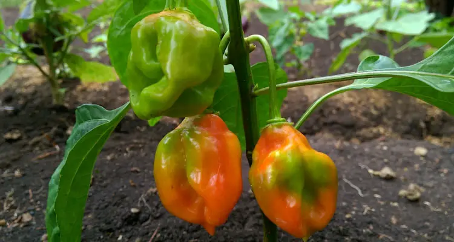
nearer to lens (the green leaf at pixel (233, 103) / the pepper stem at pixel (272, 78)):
pepper stem
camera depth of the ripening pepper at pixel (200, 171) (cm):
21
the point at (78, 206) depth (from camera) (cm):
23
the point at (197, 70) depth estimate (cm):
19
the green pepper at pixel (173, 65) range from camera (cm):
19
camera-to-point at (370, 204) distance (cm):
36
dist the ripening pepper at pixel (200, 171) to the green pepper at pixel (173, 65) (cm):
5
